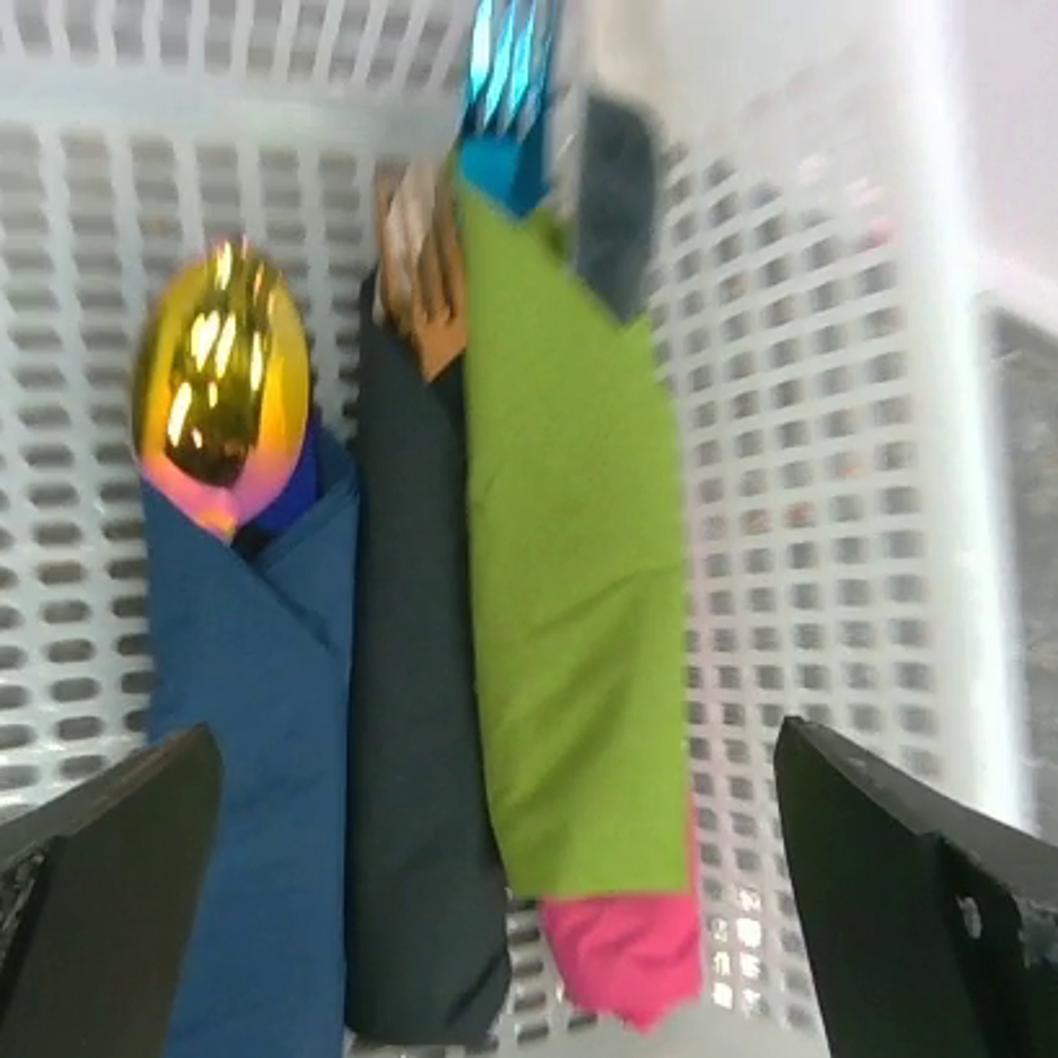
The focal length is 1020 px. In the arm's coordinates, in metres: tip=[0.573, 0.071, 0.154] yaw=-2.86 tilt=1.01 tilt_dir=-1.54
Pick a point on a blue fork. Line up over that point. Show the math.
Blue fork: at (508, 78)
Spot straight below the gripper: (337, 736)
Error right in the picture ≈ 0.034 m
Error up in the picture ≈ 0.163 m
Picture right, in the arm's axes = (cos(yaw), sin(yaw)) = (cos(-2.86), sin(-2.86)) = (-0.961, -0.278)
Picture up, in the arm's axes = (-sin(yaw), cos(yaw)) = (0.278, -0.961)
Move = error right * picture right + error up * picture up = 0.034 * (-0.961, -0.278) + 0.163 * (0.278, -0.961) = (0.013, -0.166) m
Goal = tip + move = (0.573, 0.071) + (0.013, -0.166) = (0.586, -0.095) m
Length of the move = sqrt(0.013^2 + (-0.166)^2) = 0.167 m
Lined up to begin with (within 0.02 m)? 0.167 >= 0.02, so no
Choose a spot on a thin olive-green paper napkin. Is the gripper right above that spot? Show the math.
Thin olive-green paper napkin: at (572, 485)
Spot straight below the gripper: (337, 736)
Error right in the picture ≈ 0.051 m
Error up in the picture ≈ 0.061 m
Picture right, in the arm's axes = (cos(yaw), sin(yaw)) = (cos(-2.86), sin(-2.86)) = (-0.961, -0.278)
Picture up, in the arm's axes = (-sin(yaw), cos(yaw)) = (0.278, -0.961)
Move = error right * picture right + error up * picture up = 0.051 * (-0.961, -0.278) + 0.061 * (0.278, -0.961) = (-0.032, -0.073) m
Goal = tip + move = (0.573, 0.071) + (-0.032, -0.073) = (0.541, -0.002) m
Length of the move = sqrt((-0.032)^2 + (-0.073)^2) = 0.080 m
Lined up (within 0.02 m)? 0.080 >= 0.02, so no
